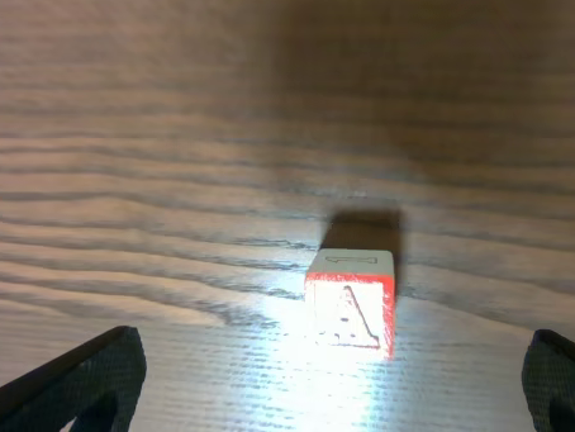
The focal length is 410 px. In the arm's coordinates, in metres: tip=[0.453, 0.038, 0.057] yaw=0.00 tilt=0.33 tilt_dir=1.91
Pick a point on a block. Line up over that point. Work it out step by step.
Block: pixel (350, 274)
Spot straight below the gripper: (339, 293)
Gap right in the picture ~ 0.003 m
Gap up in the picture ~ 0.006 m
Picture right, in the arm's axes = (cos(yaw), sin(yaw)) = (cos(0.00), sin(0.00)) = (1.000, 0.000)
Picture up, in the arm's axes = (-sin(yaw), cos(yaw)) = (0.000, 1.000)
Move = gap right * picture right + gap up * picture up = 0.003 * (1.000, 0.000) + 0.006 * (0.000, 1.000) = (0.003, 0.006) m
Goal = tip + move = (0.453, 0.038) + (0.003, 0.006) = (0.456, 0.044) m
Length of the move = sqrt(0.003**2 + 0.006**2) = 0.007 m
Already lined up (within 0.02 m)? 0.007 < 0.02, so yes
